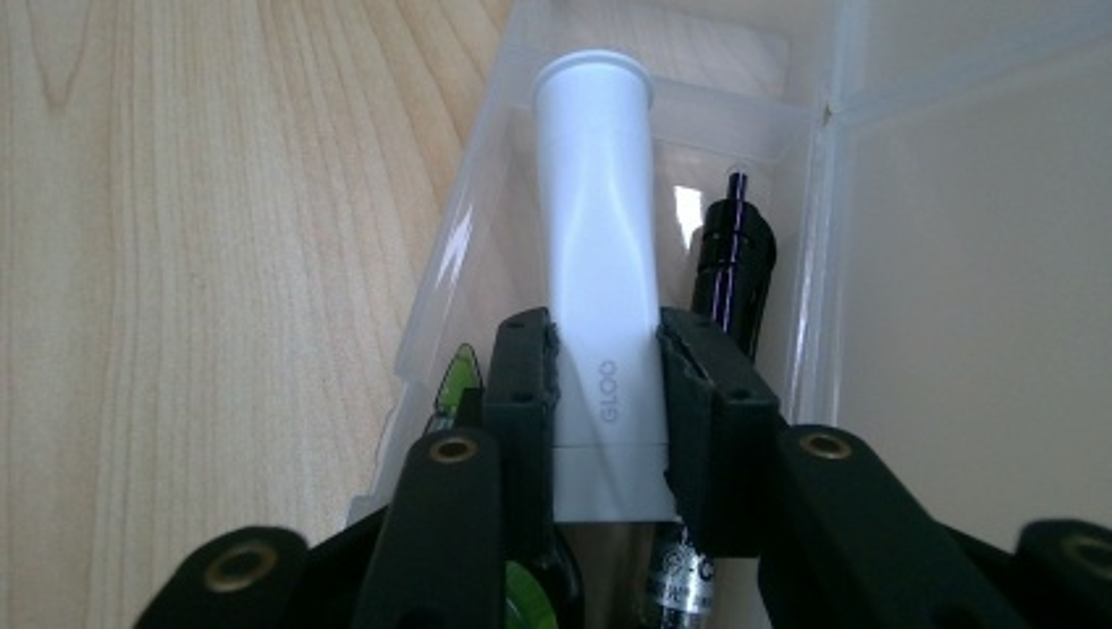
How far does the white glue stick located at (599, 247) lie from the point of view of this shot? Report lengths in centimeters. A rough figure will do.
9 cm or so.

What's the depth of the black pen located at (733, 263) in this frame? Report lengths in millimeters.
I'd estimate 119 mm.

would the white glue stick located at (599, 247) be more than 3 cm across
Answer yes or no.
no

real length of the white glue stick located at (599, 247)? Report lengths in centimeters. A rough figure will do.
Around 7 cm long.

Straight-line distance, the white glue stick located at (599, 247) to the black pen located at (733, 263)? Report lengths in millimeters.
About 42 mm, straight-line.

